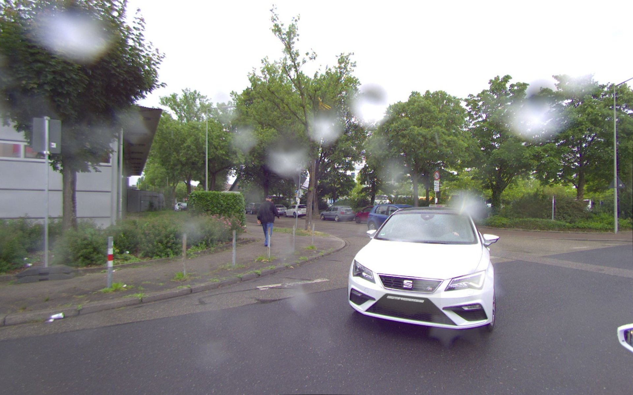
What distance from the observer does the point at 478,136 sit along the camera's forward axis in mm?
21655

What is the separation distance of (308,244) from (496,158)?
15.5 m

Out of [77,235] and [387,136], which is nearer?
[77,235]

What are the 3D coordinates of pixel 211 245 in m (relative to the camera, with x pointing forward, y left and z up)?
(9.68, 3.19, -1.29)

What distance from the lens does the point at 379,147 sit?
20.5 m

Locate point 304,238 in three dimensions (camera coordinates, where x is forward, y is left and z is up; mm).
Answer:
(13138, 578, -1484)

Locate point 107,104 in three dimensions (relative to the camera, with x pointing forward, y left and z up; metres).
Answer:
(8.49, 5.53, 2.39)

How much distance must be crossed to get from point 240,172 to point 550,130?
35.2 m

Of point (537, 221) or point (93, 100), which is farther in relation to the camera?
point (537, 221)

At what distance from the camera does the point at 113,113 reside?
28.6 ft

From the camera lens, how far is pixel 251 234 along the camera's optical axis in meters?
13.4

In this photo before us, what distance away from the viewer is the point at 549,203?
19646 mm

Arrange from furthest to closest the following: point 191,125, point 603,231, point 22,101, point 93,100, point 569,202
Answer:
1. point 191,125
2. point 569,202
3. point 603,231
4. point 93,100
5. point 22,101

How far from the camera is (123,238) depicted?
8.39 m

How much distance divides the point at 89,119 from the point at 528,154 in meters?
22.1

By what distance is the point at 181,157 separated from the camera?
89.9ft

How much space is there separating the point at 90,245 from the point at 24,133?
2.87 m

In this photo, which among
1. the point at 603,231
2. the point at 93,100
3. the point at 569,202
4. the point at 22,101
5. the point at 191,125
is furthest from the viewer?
the point at 191,125

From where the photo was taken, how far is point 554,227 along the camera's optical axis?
1916 cm

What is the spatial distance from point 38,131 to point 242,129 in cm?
2793

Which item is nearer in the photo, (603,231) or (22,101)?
(22,101)

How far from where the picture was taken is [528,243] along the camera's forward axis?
39.6 feet

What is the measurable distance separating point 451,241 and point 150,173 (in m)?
63.2
